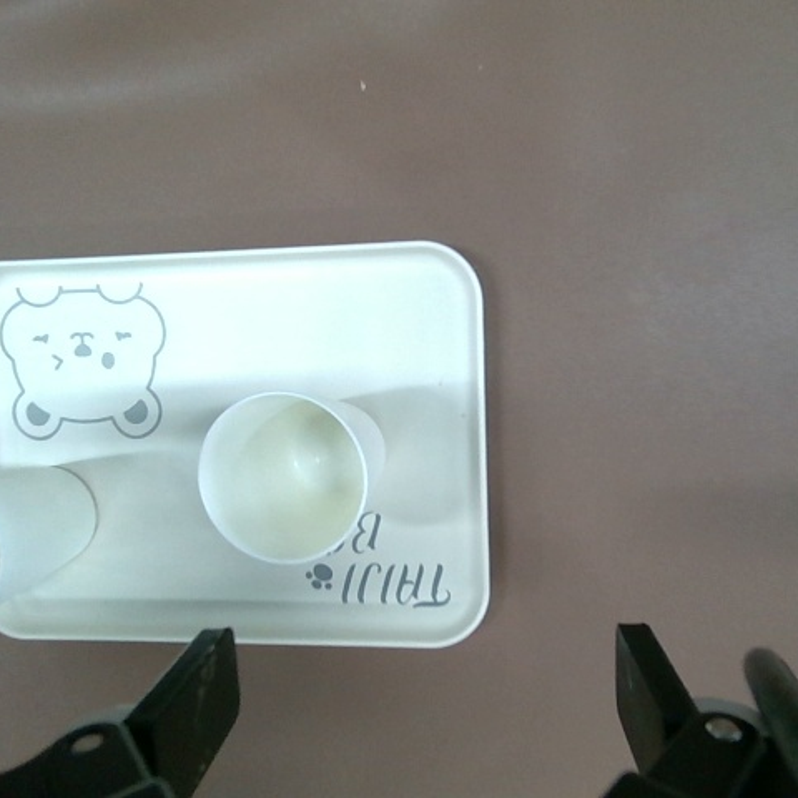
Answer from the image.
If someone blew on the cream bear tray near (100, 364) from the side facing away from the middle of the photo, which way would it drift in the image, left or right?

right

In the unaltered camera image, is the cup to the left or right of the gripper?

left

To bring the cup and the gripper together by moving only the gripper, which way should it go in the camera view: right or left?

left

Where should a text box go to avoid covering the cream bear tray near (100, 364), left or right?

right

